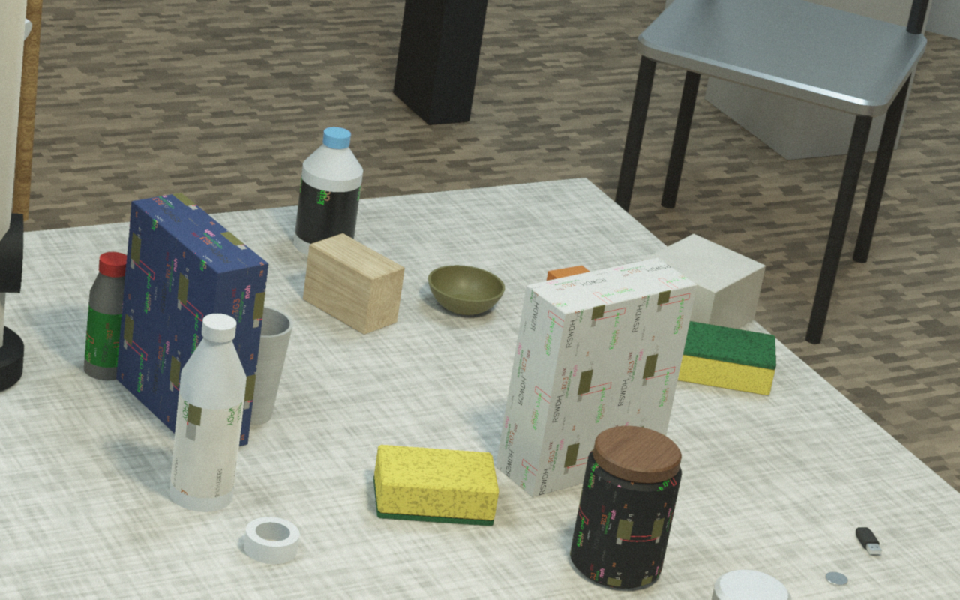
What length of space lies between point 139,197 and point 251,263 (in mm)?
2163

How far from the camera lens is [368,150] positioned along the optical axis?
4757mm

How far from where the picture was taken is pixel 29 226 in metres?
4.268

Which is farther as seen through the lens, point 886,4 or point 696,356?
point 886,4

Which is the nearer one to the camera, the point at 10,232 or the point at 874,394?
the point at 10,232

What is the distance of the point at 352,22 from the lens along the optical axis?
5349mm

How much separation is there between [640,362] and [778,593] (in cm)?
38.3

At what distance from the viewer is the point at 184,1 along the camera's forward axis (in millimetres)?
5314

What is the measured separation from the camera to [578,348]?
2.335 metres

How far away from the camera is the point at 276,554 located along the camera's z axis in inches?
87.56

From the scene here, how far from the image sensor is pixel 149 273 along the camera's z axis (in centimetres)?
238.7

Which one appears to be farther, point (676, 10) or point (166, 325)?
point (676, 10)

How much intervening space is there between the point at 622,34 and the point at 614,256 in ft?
8.795

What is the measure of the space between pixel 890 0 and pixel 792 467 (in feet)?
8.471

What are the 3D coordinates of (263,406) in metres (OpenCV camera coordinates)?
(-0.213, 0.105, 2.432)

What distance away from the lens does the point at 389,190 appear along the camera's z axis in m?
4.606

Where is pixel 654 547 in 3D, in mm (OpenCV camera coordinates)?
(159, 227, 2257)
